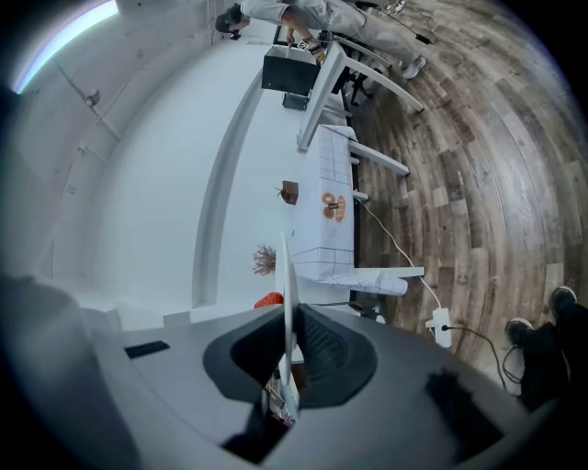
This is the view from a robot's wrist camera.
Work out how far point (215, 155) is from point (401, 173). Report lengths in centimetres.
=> 150.1
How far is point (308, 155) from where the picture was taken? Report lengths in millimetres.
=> 788
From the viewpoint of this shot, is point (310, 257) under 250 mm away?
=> no
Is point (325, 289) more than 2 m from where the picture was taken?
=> no
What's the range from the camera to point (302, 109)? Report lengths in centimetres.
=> 139.5
